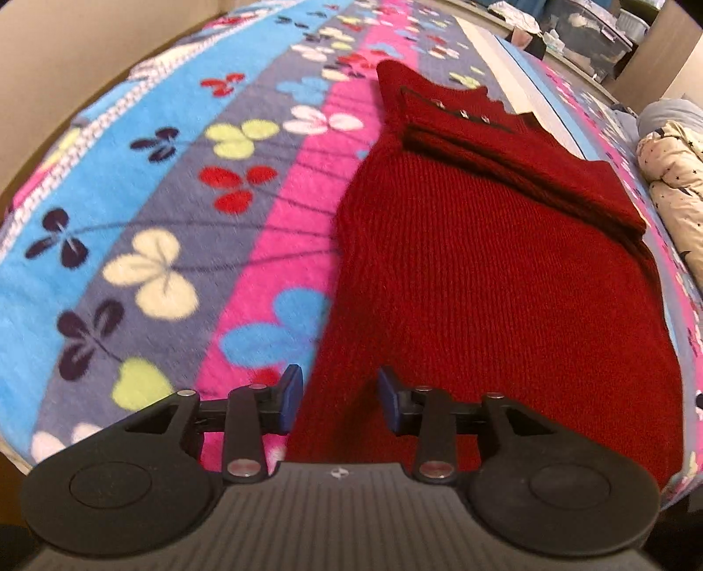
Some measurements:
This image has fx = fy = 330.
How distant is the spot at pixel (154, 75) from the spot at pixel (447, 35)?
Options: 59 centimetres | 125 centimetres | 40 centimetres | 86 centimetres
86 centimetres
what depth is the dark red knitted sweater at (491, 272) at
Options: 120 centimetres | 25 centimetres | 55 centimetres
25 centimetres
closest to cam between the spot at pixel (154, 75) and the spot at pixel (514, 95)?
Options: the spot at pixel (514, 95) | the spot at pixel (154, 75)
the spot at pixel (154, 75)
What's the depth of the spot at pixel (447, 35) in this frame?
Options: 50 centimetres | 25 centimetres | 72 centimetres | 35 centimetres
72 centimetres
